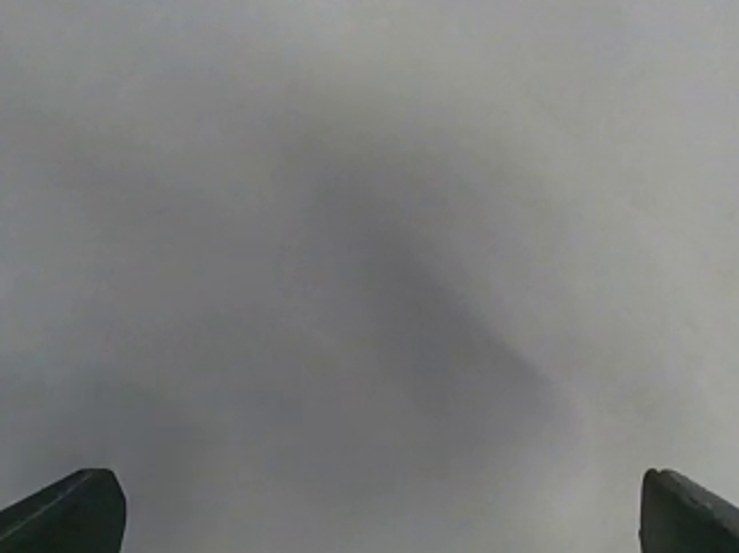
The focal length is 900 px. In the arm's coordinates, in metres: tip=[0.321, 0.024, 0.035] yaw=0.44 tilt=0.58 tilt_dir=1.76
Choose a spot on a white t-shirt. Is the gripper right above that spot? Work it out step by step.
White t-shirt: at (369, 170)
Going straight down, the gripper lands at: (362, 440)
Gap right in the picture ~ 0.002 m
Gap up in the picture ~ 0.051 m
Picture right, in the arm's axes = (cos(yaw), sin(yaw)) = (cos(0.44), sin(0.44)) = (0.905, 0.426)
Picture up, in the arm's axes = (-sin(yaw), cos(yaw)) = (-0.426, 0.905)
Move = gap right * picture right + gap up * picture up = 0.002 * (0.905, 0.426) + 0.051 * (-0.426, 0.905) = (-0.020, 0.047) m
Goal = tip + move = (0.321, 0.024) + (-0.020, 0.047) = (0.301, 0.071) m
Distance to move = sqrt((-0.020)**2 + 0.047**2) = 0.051 m
Lined up (within 0.02 m)? 0.051 >= 0.02, so no
